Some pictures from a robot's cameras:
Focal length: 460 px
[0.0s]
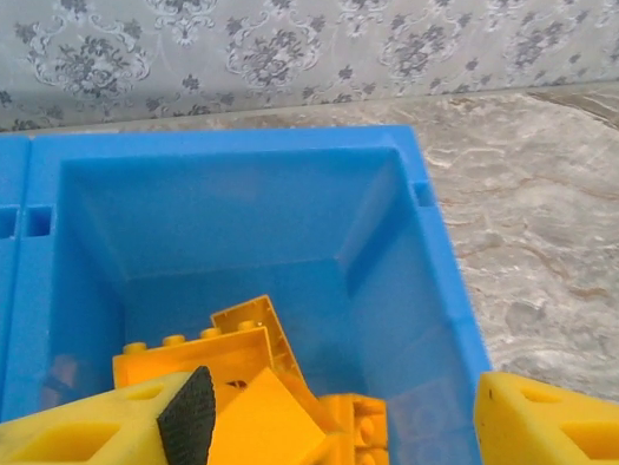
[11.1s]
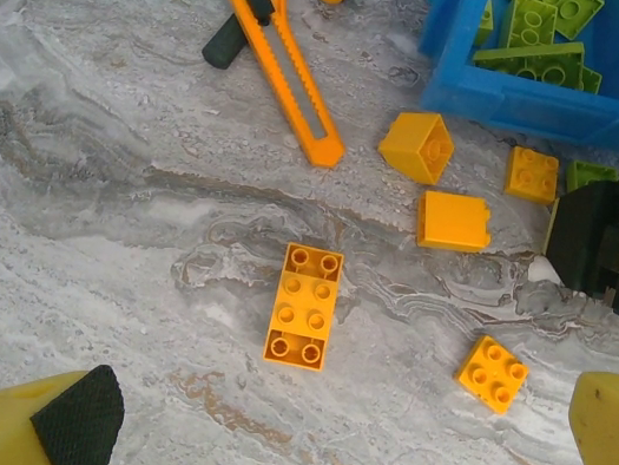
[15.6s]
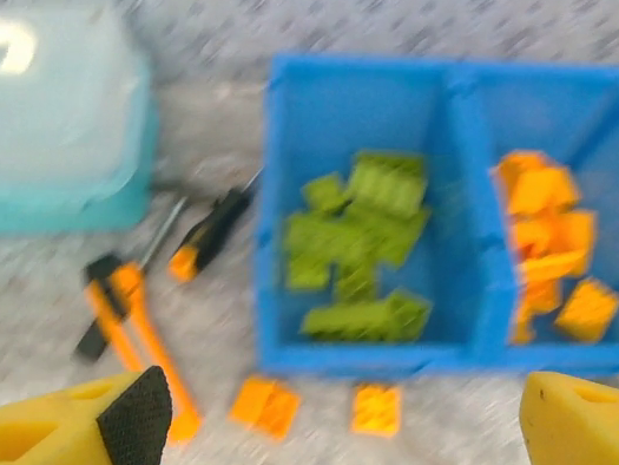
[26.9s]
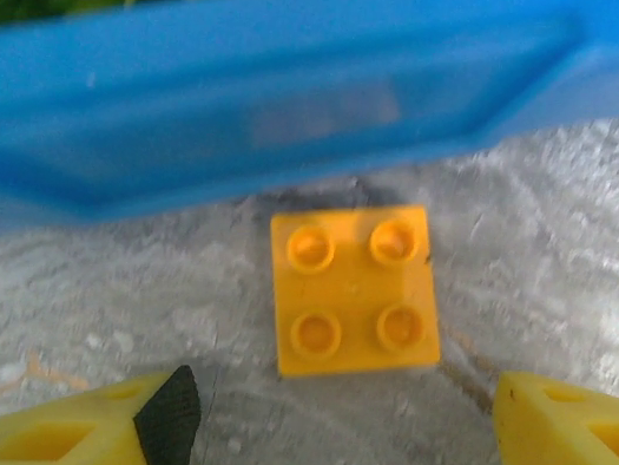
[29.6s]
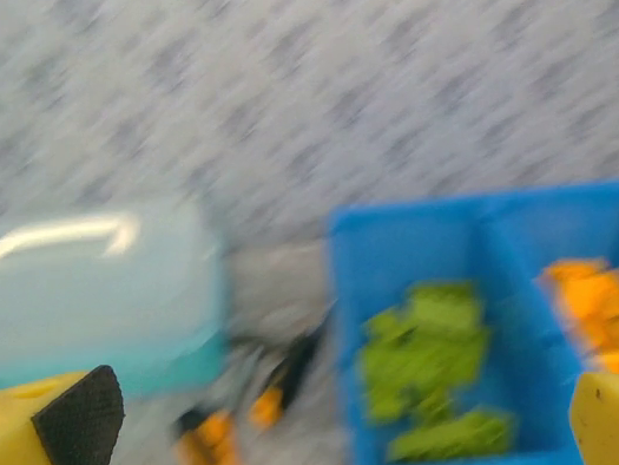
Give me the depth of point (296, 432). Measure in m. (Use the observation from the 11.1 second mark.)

0.248 metres.

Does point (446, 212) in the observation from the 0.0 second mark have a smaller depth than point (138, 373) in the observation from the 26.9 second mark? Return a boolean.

False

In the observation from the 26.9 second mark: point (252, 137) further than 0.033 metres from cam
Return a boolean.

True

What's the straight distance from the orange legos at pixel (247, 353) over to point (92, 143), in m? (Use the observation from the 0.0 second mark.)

0.107 metres.

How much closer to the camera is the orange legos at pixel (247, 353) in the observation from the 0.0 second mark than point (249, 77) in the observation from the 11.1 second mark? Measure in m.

0.095 metres.

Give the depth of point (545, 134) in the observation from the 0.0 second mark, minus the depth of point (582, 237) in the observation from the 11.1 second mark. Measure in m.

0.143 metres.

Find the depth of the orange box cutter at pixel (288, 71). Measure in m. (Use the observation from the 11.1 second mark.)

0.292 metres.

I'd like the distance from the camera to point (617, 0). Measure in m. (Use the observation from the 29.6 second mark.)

0.455 metres.

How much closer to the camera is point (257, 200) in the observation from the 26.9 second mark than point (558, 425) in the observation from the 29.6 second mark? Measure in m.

0.193 metres.

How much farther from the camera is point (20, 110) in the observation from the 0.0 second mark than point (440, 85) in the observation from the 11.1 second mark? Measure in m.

0.052 metres.

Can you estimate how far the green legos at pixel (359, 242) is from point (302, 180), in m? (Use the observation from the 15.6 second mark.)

0.102 metres.

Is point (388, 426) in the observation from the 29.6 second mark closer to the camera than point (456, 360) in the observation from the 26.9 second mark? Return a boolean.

False

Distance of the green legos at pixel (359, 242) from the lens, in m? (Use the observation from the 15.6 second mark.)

0.372 metres.

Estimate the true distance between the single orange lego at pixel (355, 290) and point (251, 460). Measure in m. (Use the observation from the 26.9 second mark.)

0.041 metres.

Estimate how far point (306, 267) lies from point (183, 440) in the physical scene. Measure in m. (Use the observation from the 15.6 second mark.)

0.153 metres.

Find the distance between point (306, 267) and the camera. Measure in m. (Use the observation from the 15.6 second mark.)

0.378 metres.

